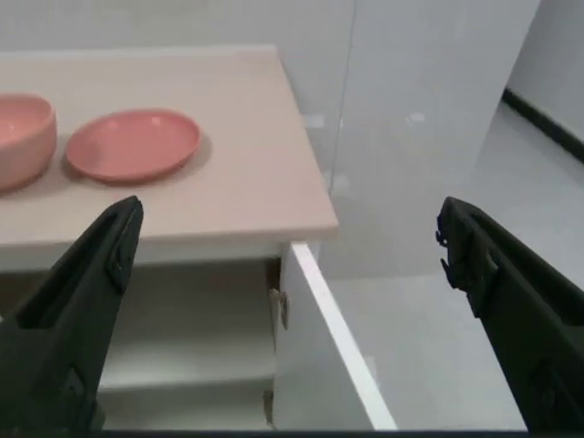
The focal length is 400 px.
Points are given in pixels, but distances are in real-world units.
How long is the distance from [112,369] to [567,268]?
1473 mm

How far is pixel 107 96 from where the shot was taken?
619 millimetres

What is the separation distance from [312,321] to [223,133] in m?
0.29

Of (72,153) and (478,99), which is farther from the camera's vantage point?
(478,99)

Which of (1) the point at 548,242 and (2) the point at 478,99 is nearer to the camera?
(2) the point at 478,99

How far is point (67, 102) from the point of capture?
0.60m

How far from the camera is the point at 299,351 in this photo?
46.4 centimetres

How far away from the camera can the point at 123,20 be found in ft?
2.52

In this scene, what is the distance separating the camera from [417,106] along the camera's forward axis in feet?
3.22

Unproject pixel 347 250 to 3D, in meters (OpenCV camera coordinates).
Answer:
(0.174, 0.102, 1.298)

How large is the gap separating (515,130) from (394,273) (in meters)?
1.12

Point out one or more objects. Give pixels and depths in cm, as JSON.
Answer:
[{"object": "open cabinet", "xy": [184, 353], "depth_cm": 67.6}]

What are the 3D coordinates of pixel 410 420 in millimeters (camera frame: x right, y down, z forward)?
(294, 505, 1010)

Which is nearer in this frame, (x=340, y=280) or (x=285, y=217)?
(x=285, y=217)

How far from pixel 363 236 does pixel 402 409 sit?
498 millimetres

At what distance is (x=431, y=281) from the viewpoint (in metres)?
1.33

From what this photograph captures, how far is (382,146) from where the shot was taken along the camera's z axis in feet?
3.43

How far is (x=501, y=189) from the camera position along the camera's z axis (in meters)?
1.70
